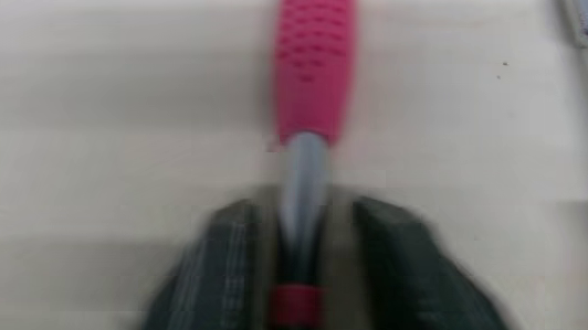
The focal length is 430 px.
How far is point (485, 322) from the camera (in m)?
0.063
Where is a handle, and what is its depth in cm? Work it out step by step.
Position in the image: (317, 17)
Edges: (277, 30), (352, 35)
Span in pixels = √((352 - 277)² + (35 - 30)²) = 75 px
Real span ≈ 2.0 cm
Distance = focal length × real span / span in pixels = 430 × 2.0 / 75 = 11.5 cm
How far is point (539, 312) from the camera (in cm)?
9.3
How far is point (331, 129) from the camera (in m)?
0.103
